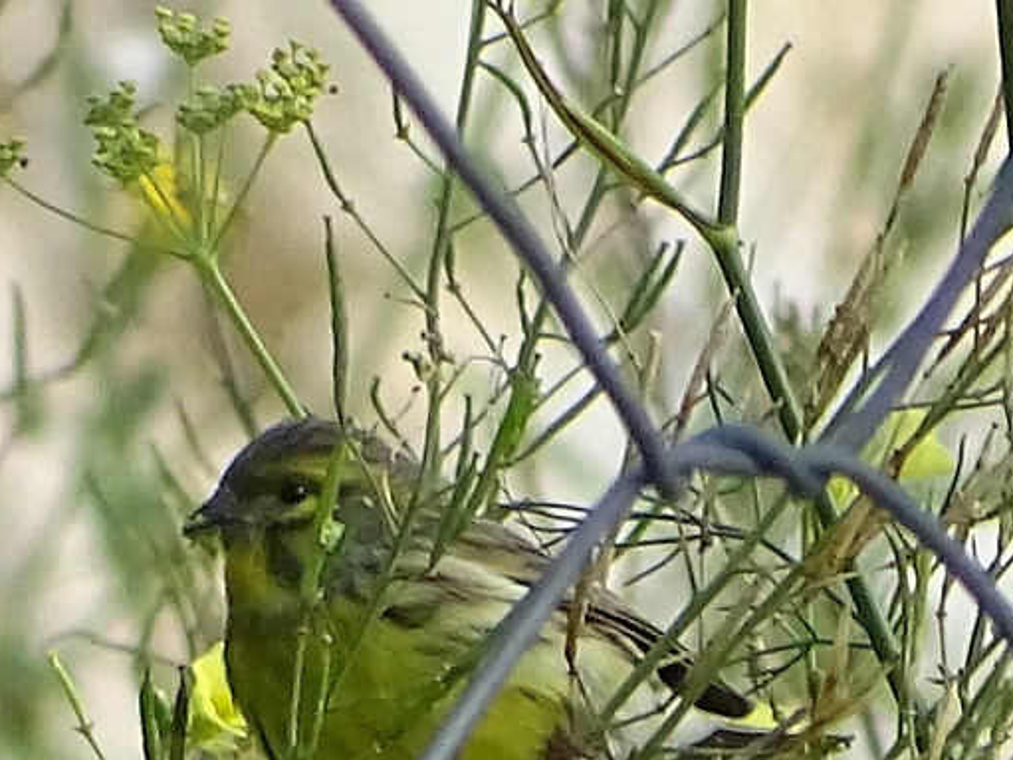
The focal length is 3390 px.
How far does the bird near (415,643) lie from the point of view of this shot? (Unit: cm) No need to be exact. 63 centimeters from the camera.
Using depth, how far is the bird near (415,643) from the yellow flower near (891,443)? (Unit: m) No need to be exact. The distance is about 0.13 meters.
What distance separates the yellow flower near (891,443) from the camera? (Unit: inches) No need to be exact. Approximately 21 inches.
